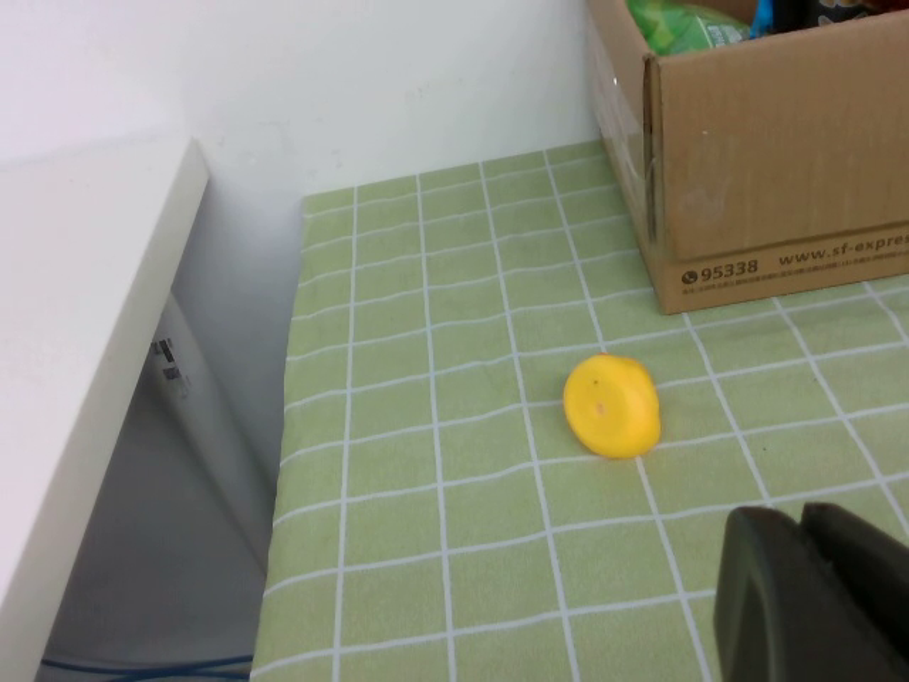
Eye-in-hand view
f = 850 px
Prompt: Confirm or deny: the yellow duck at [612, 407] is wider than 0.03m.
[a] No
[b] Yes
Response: [b]

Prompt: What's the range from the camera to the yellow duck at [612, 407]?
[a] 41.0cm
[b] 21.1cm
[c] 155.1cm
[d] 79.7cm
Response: [a]

